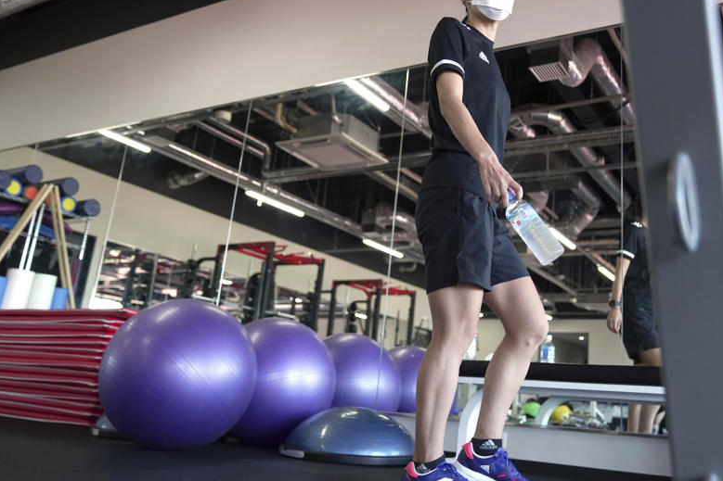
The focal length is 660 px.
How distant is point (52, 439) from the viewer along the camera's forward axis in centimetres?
270

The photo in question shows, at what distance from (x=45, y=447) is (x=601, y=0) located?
3320 mm

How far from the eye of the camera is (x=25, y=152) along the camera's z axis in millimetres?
6381

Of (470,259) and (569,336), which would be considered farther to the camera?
(569,336)

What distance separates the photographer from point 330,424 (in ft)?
8.80

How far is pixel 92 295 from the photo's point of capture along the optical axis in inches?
233

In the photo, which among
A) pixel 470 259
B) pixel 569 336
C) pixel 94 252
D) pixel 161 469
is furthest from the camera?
pixel 94 252

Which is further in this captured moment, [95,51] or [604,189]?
[95,51]

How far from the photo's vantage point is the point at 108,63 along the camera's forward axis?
5.97 meters

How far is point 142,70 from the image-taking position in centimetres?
569

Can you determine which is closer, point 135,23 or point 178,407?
point 178,407

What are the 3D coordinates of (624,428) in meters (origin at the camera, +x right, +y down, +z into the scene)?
(1.32, 0.94, 3.31)

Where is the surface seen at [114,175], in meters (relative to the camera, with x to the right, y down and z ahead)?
(-2.18, -0.58, 5.85)

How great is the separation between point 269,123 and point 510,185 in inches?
147

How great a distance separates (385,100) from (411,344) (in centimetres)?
166

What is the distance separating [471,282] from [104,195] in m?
5.05

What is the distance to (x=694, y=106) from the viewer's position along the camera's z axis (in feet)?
1.51

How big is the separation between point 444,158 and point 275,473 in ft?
3.83

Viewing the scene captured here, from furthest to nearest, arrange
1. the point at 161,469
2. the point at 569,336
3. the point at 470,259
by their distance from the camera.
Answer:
the point at 569,336 → the point at 161,469 → the point at 470,259

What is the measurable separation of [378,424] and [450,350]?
111 cm

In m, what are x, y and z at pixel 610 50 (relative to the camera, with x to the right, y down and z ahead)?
(1.28, -0.98, 3.37)

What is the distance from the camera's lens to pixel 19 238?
238 inches

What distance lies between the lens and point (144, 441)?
102 inches
